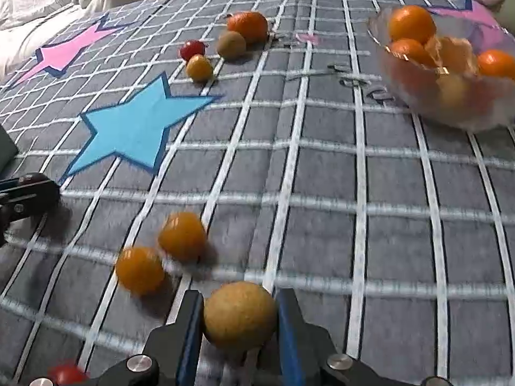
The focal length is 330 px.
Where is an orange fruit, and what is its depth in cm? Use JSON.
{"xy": [411, 21], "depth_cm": 18.0}
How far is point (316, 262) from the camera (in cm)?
14.4
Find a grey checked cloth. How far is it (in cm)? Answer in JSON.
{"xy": [477, 261], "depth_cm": 12.6}
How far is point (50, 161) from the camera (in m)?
0.236
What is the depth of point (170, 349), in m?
0.080
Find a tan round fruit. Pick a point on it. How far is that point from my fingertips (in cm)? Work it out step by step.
Where the fingertips would meet: at (240, 309), depth ≈ 12.9 cm
Tan round fruit: at (240, 317), depth ≈ 10.3 cm
Forward = object depth − fingertip depth = 10.3 − 12.9 = -2.6 cm
Right of the fingertips ≈ 0.0 cm
Down from the fingertips ≈ -0.5 cm
Total distance = √(forward² + right² + down²) = √((-2.6)² + 0.0² + (-0.5)²) = 2.6 cm
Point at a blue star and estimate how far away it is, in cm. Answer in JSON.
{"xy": [130, 130], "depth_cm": 23.4}
